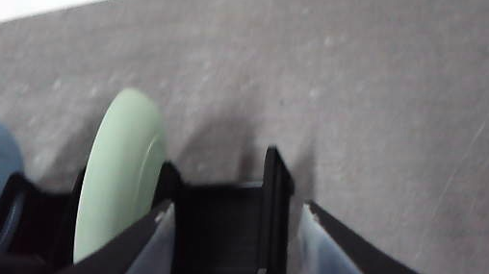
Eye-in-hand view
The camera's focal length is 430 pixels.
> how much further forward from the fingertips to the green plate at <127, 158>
0.17 metres more.
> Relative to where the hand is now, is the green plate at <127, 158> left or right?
From what I can see, left.
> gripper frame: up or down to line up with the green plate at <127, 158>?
You'd move down.
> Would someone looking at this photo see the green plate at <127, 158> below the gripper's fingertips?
No.
